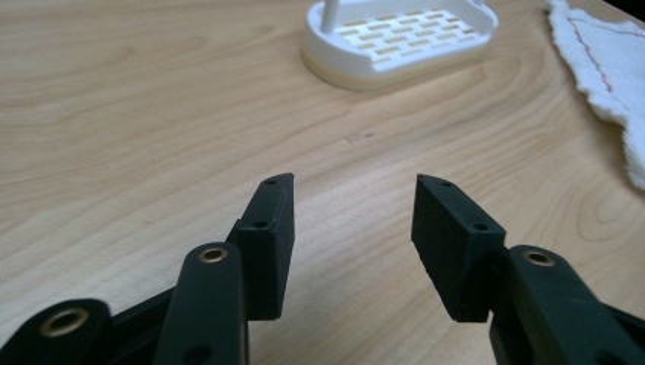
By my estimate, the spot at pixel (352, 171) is 7 in from the camera.
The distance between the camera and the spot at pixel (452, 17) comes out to 11 in.
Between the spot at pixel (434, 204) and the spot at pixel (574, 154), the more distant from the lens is the spot at pixel (574, 154).
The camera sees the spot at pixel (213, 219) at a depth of 5 in.
